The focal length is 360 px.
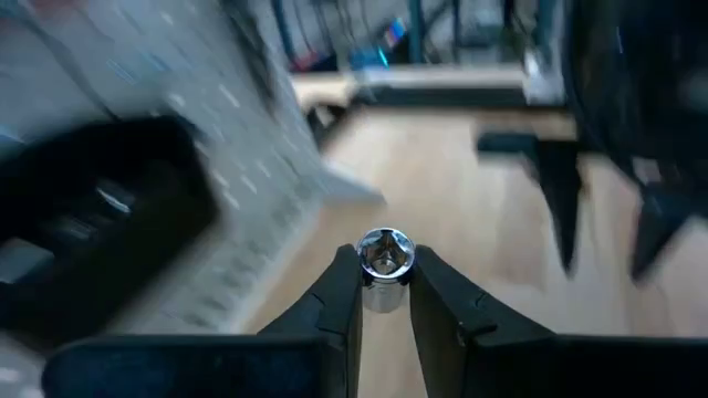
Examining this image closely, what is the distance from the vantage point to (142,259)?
0.238 m

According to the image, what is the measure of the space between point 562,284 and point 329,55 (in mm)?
2534

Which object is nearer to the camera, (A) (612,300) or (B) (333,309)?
(B) (333,309)

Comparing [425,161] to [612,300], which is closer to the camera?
[612,300]

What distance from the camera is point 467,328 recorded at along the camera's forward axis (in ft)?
0.200

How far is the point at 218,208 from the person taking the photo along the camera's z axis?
0.981 feet

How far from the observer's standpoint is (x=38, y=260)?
0.598ft

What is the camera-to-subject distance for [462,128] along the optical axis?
54.2 centimetres

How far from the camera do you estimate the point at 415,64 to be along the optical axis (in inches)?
76.29

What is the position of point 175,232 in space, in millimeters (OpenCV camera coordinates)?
(-132, 23, 261)

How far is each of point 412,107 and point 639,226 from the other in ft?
1.404

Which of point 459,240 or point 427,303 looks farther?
point 459,240

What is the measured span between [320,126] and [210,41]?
32.9cm

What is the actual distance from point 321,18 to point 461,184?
13.666ft

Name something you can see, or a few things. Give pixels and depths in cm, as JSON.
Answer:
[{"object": "bin", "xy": [100, 231], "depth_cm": 20.7}, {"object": "small silver socket", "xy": [385, 271], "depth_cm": 10.1}]

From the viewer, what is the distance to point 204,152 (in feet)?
0.936

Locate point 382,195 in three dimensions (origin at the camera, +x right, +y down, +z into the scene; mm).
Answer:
(31, -8, 434)

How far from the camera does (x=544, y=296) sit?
0.985 feet
